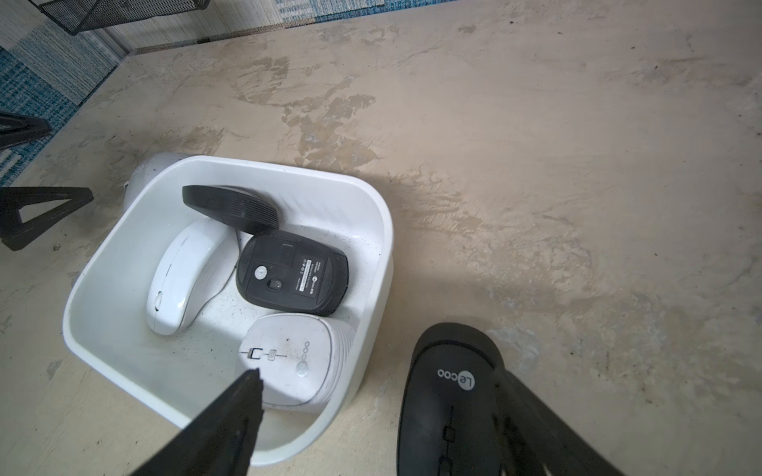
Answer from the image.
Where's the black mouse @ 449,395 relative to the claw, left or right? right
Along the gripper's pointing direction, how far is the fingertip plane from the black mouse @ 449,395? (Unit: inches) Number only. 1.4
How much do I need to move up or down, in my own frame, to center the gripper on the black mouse @ 449,395? (Unit: inches) 2.2 down
